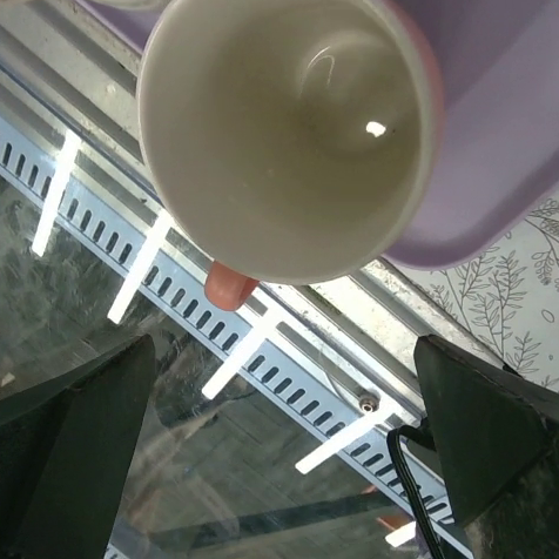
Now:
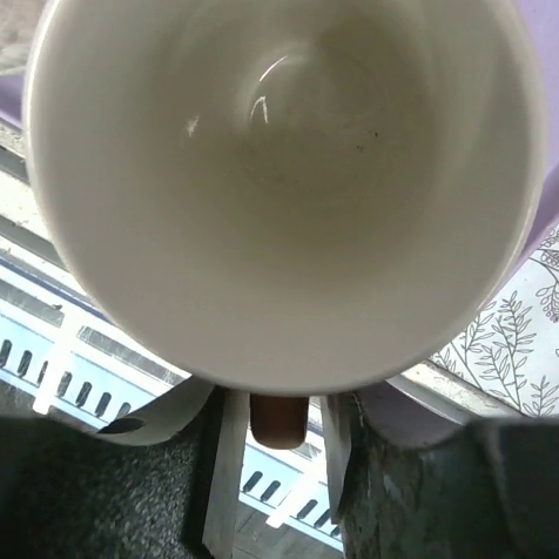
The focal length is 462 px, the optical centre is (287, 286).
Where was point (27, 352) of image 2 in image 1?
[115, 234]
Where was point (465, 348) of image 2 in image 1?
[462, 293]
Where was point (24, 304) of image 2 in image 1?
[118, 194]
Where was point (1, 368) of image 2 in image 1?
[95, 243]
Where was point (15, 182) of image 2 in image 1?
[127, 95]
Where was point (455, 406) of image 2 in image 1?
[446, 344]
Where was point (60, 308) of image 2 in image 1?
[145, 202]
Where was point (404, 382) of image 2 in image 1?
[405, 313]
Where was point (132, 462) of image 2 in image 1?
on the gripper
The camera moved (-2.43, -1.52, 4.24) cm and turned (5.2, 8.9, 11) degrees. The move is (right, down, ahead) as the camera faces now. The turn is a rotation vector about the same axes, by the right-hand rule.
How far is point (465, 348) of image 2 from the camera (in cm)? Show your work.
Match in image 1: (462, 293)
Lens distortion: small
Without the rotation = (462, 293) rotated by (-5.2, -8.9, -11) degrees = (387, 308)
Shift in x = 387 - 465 = -78 px
Pixels from centre = 387 - 287 = 100 px
Depth = (focal length × move right - pixels from centre × move ahead) / shift = (462 × (-2.43) - 100 × 4.24) / (-78) = (-1122.66 - 424) / (-78) = -1546.66 / (-78) = 19.8 cm
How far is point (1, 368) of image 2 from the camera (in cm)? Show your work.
Match in image 1: (95, 243)
Lens distortion: small
Without the rotation = (95, 243) rotated by (-5.2, -8.9, -11) degrees = (4, 331)
Shift in y = 331 - 368 = -37 px
Pixels from centre = 331 - 286 = 45 px
Depth = (focal length × move down - pixels from centre × move ahead) / shift = (462 × (-1.52) - 45 × 4.24) / (-37) = (-702.24 - 190.8) / (-37) = -893.04 / (-37) = 24.1 cm
